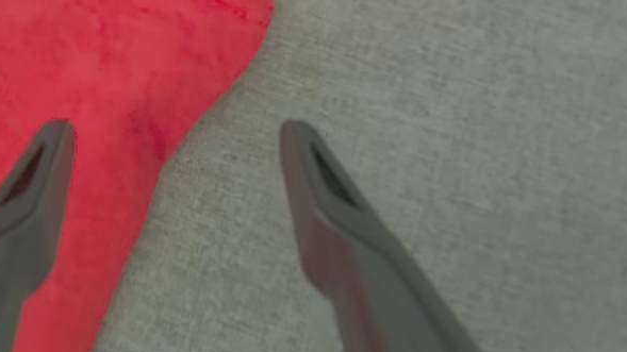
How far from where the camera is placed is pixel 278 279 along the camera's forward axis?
0.500 feet

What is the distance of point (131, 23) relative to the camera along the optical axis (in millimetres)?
136

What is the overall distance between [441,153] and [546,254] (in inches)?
1.67

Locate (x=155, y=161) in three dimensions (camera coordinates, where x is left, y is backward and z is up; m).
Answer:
(0.043, -0.140, 0.004)

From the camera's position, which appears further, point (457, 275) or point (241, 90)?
point (457, 275)

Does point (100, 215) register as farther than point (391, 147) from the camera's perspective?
No

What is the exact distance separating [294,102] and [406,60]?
0.035m

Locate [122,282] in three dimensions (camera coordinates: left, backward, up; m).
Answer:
(0.052, -0.140, -0.030)

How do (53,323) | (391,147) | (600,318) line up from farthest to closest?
(600,318) → (391,147) → (53,323)

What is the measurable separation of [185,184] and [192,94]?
2.6 centimetres

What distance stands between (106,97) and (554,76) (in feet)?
0.430

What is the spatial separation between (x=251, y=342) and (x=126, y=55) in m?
0.088

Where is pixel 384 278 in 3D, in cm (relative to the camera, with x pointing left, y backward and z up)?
(-0.9, -8.0, -1.4)

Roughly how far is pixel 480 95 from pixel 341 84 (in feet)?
0.135

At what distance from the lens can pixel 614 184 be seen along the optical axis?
179 mm

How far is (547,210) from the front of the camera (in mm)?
173

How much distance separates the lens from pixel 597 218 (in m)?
0.178

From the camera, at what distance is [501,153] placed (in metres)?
0.168

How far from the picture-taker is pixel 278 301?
153 mm

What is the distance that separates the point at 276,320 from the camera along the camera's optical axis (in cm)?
15.3

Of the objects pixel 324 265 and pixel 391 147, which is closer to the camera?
pixel 324 265

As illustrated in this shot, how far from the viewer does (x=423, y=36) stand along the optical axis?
0.161m

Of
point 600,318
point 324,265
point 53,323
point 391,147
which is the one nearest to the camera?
point 324,265
